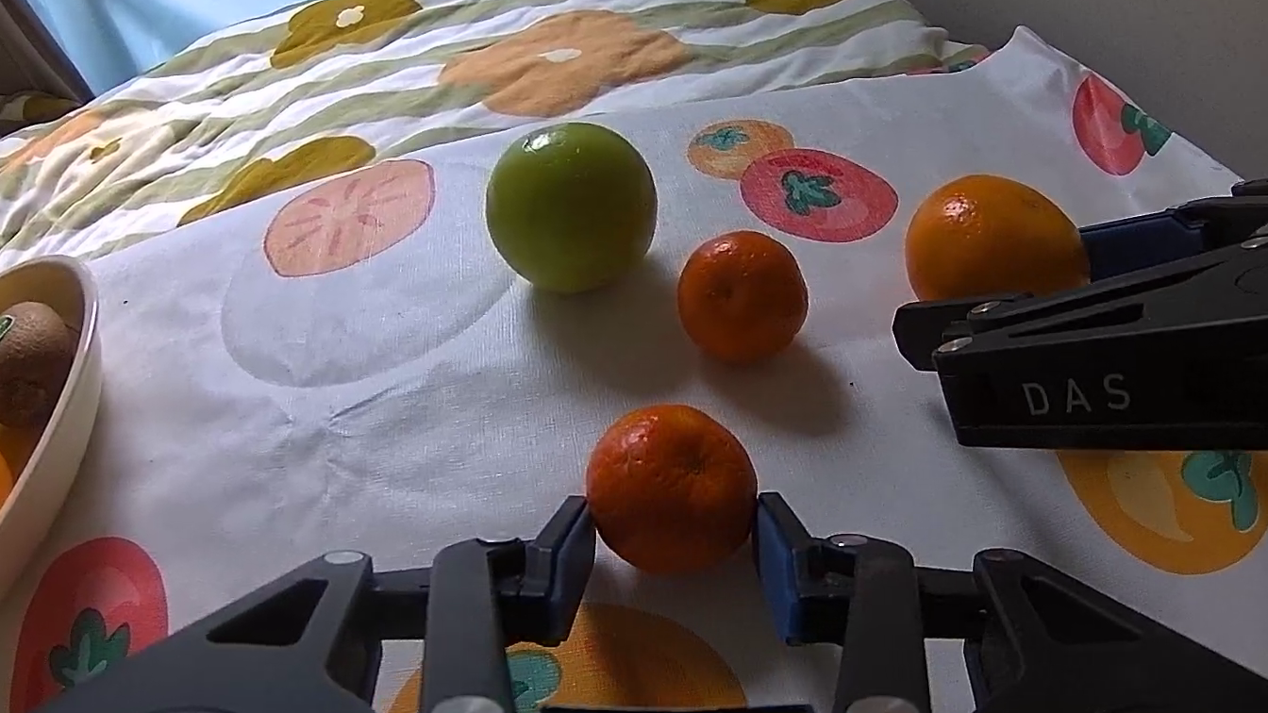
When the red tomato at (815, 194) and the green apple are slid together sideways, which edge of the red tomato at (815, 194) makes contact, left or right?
left

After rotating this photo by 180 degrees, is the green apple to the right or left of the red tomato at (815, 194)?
right

